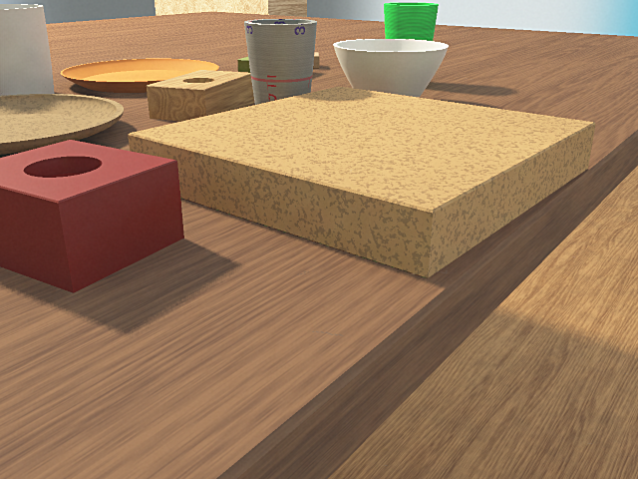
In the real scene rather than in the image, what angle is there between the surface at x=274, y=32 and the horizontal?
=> 85 degrees.
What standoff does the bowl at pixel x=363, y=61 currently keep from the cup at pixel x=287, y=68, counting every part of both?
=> 40 mm.
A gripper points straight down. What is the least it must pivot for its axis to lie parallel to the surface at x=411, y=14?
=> 5 degrees.
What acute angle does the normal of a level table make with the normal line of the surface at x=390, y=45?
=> 71 degrees.
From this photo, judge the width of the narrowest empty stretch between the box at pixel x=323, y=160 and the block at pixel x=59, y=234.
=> 29 mm.
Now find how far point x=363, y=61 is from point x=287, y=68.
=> 76 mm.
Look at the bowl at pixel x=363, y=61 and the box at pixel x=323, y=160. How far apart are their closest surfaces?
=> 40 mm.
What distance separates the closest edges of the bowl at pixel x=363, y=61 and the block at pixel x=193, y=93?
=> 65 mm.
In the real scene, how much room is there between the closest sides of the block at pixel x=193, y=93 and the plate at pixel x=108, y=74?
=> 33 mm.
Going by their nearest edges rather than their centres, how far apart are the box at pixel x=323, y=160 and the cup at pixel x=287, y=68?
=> 9 mm.
